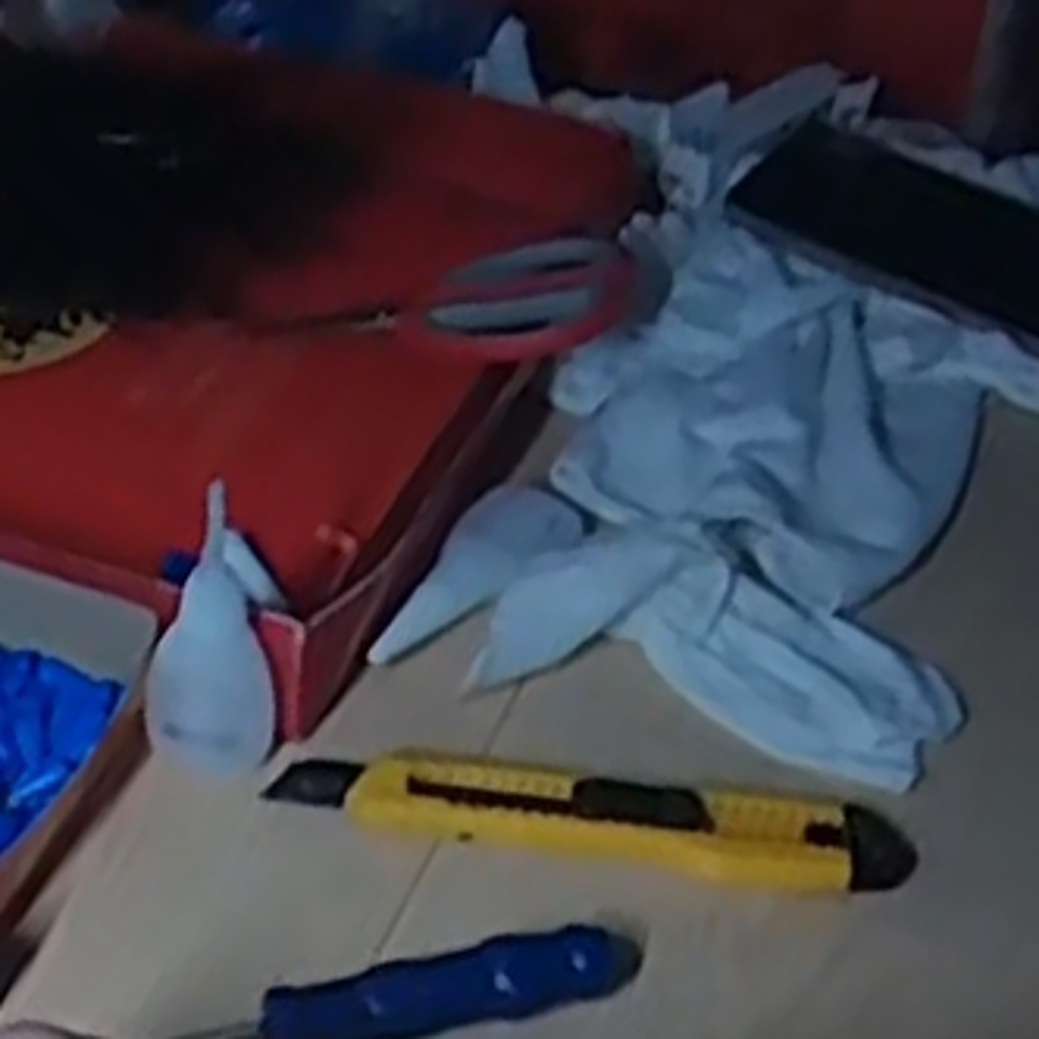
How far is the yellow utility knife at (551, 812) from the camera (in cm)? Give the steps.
Opposite edges: (272, 780), (917, 856)
Actual span across the view ≈ 17.9 cm
Span in the image = √((917 − 272)² + (856 − 780)²) = 649 px
Focal length ≈ 1940 px
Distance from the camera = focal length × actual span / span in the image = 1940 × 17.9 / 649 = 53.5 cm
